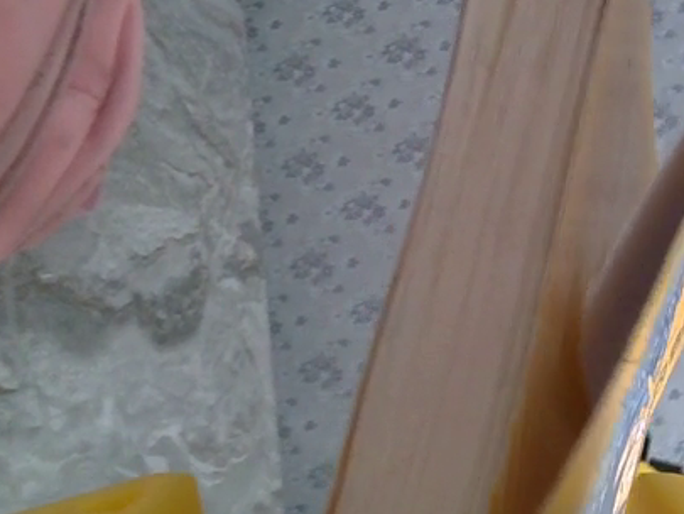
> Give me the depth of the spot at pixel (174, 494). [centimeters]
8.4 centimeters
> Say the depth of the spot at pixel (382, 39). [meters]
0.758 meters
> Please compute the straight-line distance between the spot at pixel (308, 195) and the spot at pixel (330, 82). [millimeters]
134 millimeters
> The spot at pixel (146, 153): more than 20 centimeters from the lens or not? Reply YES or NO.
YES
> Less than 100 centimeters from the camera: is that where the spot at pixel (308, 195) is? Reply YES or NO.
YES
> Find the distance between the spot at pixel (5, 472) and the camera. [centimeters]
32.8 centimeters
